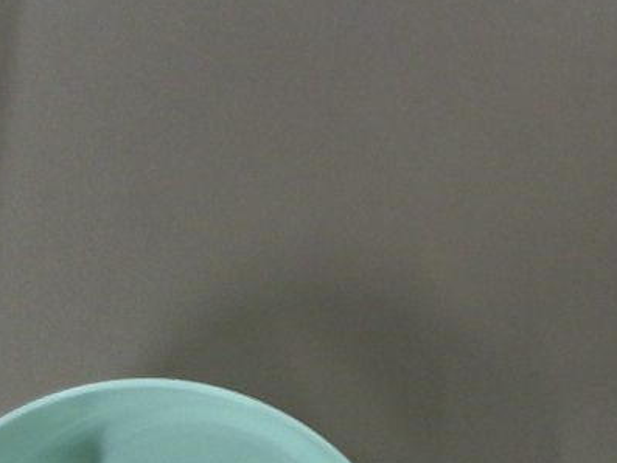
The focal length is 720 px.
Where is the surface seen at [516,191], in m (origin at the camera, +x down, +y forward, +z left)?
(-0.010, 0.187, -0.054)

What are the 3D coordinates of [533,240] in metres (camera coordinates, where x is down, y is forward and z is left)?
(0.002, 0.185, -0.059)

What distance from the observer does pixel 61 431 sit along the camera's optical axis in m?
0.17

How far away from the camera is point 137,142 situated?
19.4cm

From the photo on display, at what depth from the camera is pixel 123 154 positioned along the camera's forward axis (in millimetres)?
194

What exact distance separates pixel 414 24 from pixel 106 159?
0.289ft

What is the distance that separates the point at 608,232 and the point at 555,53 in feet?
0.16

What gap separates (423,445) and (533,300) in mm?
47

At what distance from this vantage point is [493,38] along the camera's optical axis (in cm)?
19.1

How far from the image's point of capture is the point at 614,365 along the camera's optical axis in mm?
181

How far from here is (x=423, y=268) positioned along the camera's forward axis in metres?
0.19

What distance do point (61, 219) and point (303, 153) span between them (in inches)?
2.58

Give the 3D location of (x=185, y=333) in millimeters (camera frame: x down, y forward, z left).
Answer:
(26, 189, 32)

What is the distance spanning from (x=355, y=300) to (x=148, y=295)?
0.05 m

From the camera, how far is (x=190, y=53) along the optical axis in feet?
0.64

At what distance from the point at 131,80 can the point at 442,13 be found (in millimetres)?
83

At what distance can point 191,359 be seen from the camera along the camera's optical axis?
18.8 cm

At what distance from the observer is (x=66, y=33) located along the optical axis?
0.20 m
